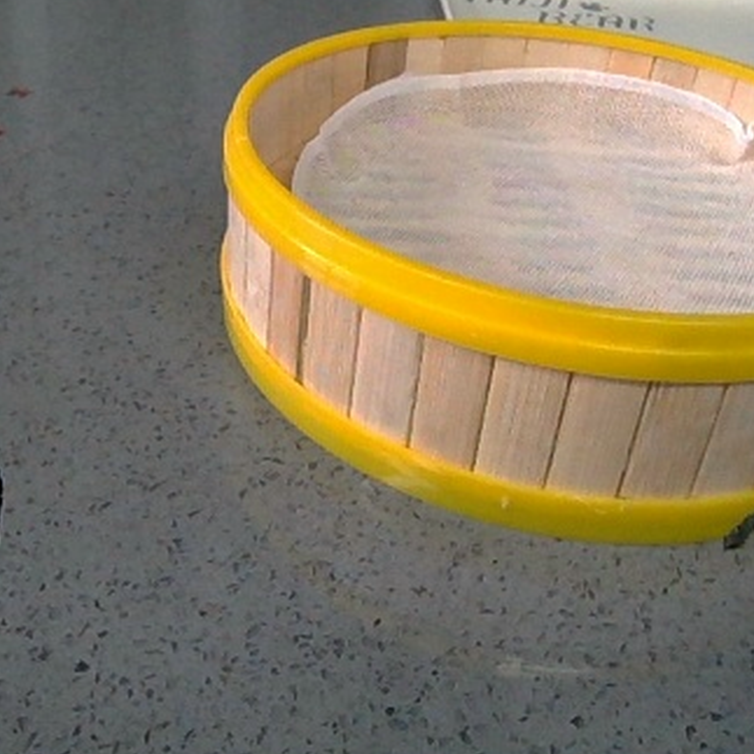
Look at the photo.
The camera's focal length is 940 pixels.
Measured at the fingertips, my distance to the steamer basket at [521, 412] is 125 millimetres.
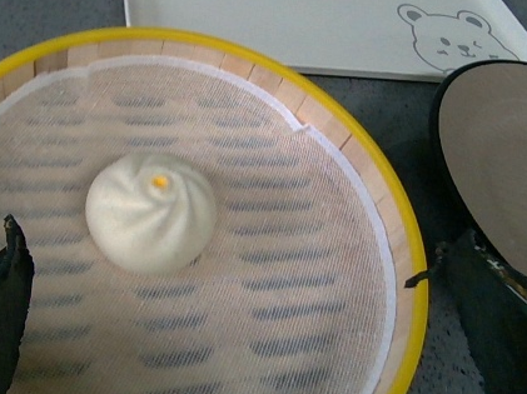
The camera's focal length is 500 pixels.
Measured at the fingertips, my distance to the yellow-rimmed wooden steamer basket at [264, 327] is 128 millimetres.
